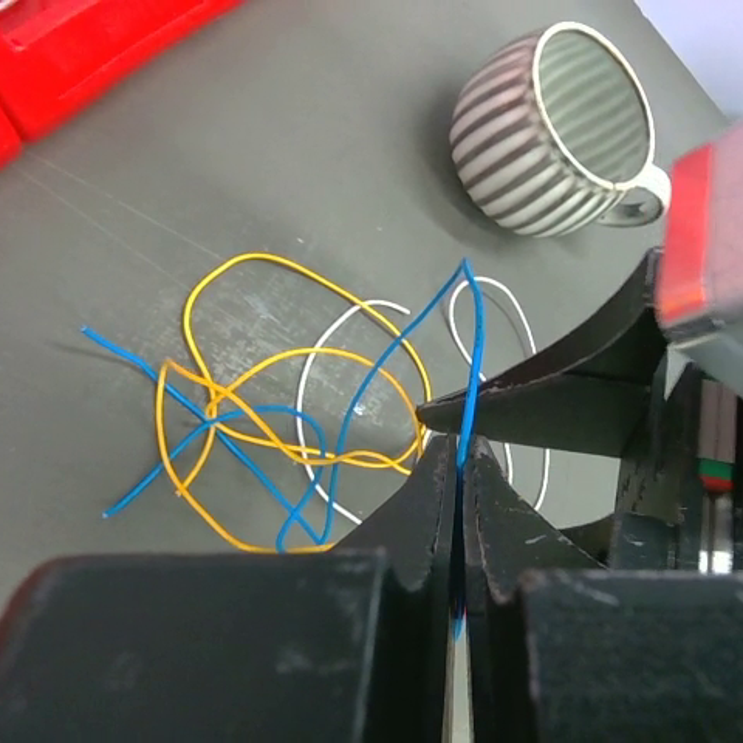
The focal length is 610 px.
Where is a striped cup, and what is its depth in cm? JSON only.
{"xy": [553, 135], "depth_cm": 27.5}
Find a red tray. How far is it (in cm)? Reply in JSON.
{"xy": [48, 54], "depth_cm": 18.8}
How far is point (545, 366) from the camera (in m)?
0.191
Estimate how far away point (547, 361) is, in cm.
19.2
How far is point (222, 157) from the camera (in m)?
0.262
